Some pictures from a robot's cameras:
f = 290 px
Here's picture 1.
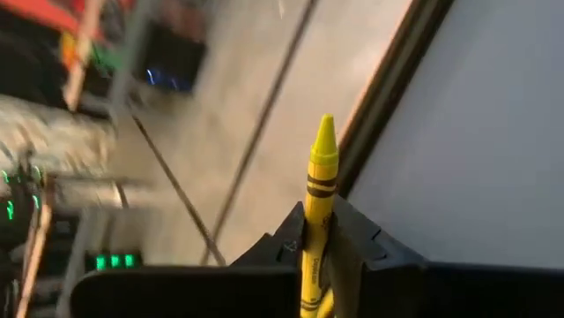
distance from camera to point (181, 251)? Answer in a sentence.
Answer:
I'd estimate 2.3 m.
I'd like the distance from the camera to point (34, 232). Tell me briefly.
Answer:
Depth: 2.4 m.
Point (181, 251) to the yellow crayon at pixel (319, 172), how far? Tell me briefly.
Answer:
~2.5 m
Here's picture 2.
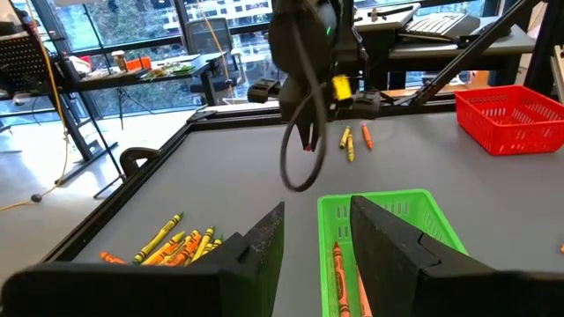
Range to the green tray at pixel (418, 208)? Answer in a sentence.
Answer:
That's 0.3 m.
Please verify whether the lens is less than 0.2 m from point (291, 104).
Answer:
no
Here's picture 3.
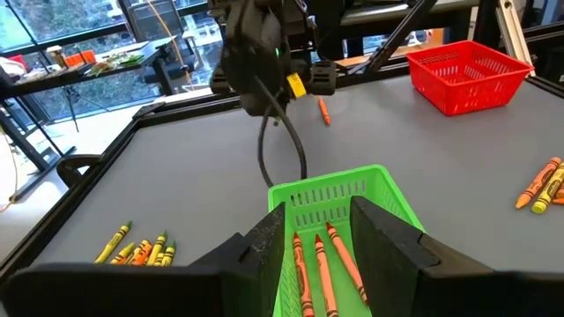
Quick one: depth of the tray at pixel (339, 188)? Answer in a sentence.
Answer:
I'd say 0.3 m.
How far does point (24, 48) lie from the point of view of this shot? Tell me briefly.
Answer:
About 2.8 m.
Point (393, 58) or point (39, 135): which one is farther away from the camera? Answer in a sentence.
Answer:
Point (39, 135) lies farther out.
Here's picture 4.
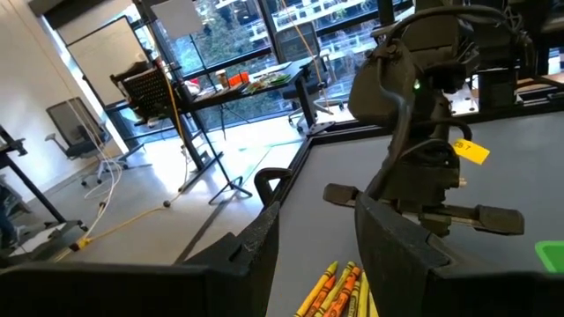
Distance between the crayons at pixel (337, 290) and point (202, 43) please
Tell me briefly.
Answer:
Around 3.6 m, point to point.
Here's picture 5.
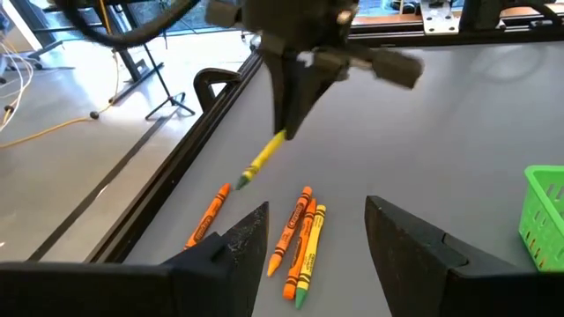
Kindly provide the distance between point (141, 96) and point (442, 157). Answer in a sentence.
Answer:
The distance is about 2.6 m.
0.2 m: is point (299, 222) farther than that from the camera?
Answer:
yes
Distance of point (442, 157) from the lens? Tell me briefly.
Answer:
0.3 m.
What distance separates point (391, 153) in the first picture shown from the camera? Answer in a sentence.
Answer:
It's roughly 0.2 m from the lens.
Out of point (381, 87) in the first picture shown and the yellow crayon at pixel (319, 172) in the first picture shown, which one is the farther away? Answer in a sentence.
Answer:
Point (381, 87) in the first picture shown is the more distant one.
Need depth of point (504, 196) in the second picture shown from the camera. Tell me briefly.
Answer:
Around 0.3 m.
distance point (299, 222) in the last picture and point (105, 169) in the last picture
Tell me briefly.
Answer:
Somewhere around 1.9 m.
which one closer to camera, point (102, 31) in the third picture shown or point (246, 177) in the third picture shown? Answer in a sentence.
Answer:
Point (246, 177) in the third picture shown is closer.
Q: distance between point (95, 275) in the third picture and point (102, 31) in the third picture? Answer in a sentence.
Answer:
My estimate is 3.7 m.
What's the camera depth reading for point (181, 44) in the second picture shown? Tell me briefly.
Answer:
3.2 m from the camera.
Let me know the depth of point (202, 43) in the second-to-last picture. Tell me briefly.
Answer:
About 3.4 m.
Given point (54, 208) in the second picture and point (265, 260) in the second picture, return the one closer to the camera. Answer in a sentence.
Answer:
Point (265, 260) in the second picture is closest.
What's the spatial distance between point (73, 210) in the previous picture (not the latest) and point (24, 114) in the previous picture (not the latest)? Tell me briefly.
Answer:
Best guess: 1.4 m.
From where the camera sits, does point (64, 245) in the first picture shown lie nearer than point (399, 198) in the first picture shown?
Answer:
no
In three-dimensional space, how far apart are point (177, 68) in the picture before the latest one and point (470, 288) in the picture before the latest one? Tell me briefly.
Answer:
roughly 2.4 m
